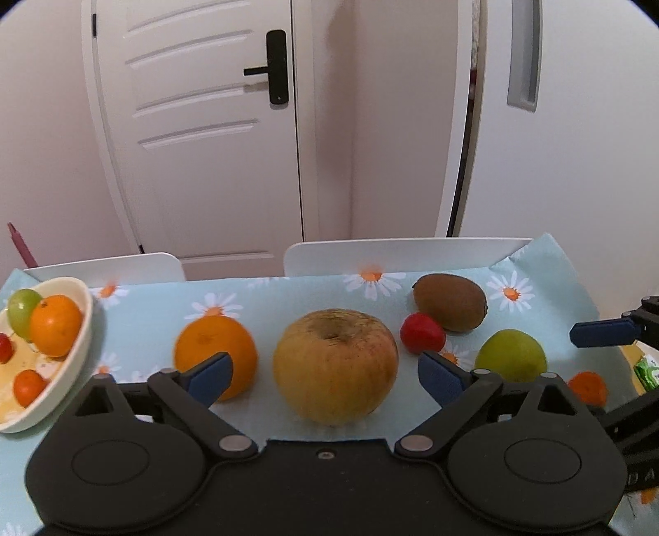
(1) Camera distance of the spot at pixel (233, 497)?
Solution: 4.4cm
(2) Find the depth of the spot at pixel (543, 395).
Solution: 7.4cm
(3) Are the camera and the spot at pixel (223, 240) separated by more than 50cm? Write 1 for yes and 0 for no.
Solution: 1
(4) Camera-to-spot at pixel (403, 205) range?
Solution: 48.6cm
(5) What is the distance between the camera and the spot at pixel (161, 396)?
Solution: 7.6cm
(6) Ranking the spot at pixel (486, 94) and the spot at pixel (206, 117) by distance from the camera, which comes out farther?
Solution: The spot at pixel (206, 117)
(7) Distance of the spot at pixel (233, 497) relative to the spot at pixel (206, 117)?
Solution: 114.1cm
